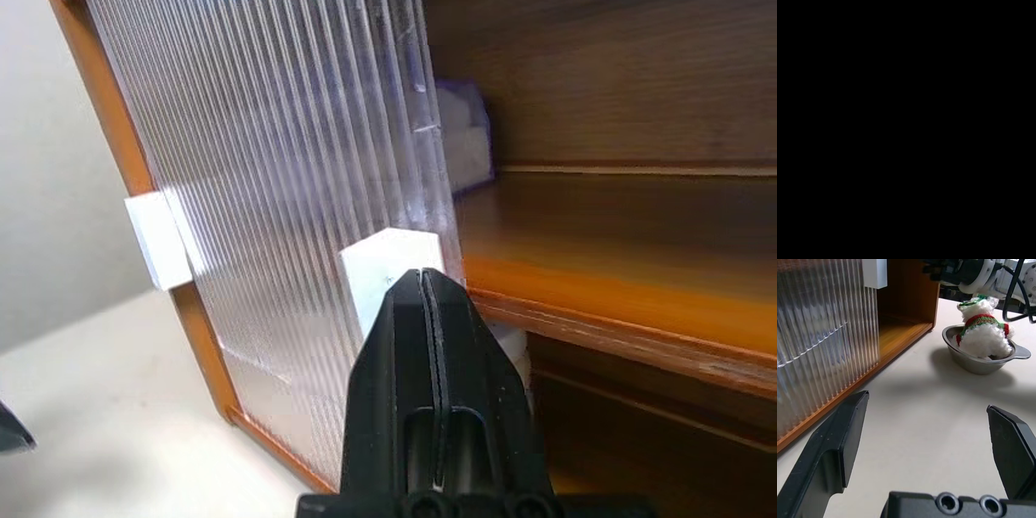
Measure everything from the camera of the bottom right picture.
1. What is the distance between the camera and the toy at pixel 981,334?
~35.0 centimeters
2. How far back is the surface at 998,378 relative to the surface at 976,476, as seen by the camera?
~13.9 centimeters
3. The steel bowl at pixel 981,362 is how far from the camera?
~33.6 centimeters
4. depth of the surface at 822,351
~23.3 centimeters
